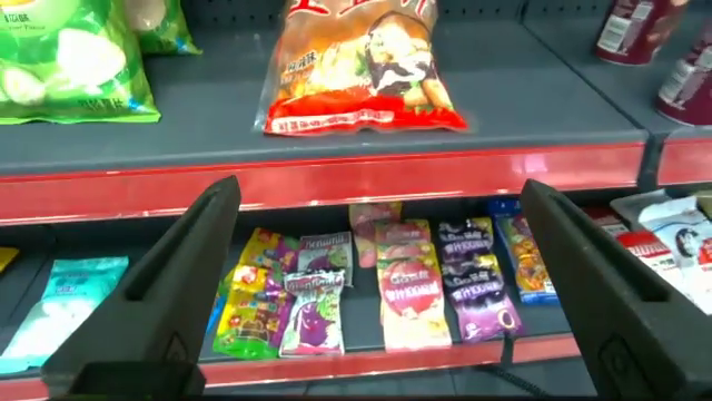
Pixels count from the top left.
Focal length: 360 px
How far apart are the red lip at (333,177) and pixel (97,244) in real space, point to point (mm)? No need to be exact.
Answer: approximately 694 millimeters
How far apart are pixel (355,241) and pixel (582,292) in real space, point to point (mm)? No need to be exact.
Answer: approximately 649 millimeters
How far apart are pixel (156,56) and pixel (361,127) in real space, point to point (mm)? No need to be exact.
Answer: approximately 297 millimeters
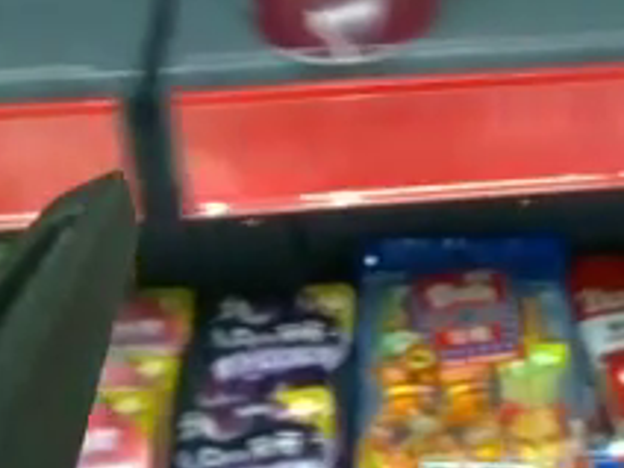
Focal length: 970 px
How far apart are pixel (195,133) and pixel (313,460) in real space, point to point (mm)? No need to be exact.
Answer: approximately 393 millimeters
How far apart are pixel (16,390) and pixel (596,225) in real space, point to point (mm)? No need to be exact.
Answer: approximately 712 millimeters
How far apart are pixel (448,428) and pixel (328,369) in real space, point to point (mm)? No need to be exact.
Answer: approximately 104 millimeters
